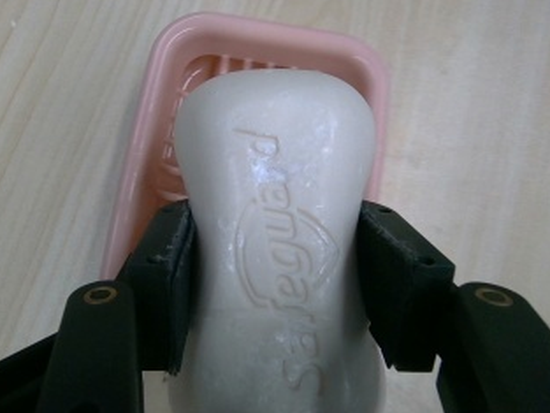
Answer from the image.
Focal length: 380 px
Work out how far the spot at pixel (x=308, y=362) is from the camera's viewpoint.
Looks like 70 mm.
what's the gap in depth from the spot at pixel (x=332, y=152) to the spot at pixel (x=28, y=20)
Something like 81 mm.
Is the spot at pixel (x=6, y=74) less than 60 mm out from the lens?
no
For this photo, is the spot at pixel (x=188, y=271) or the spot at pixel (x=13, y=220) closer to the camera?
Closer: the spot at pixel (x=188, y=271)
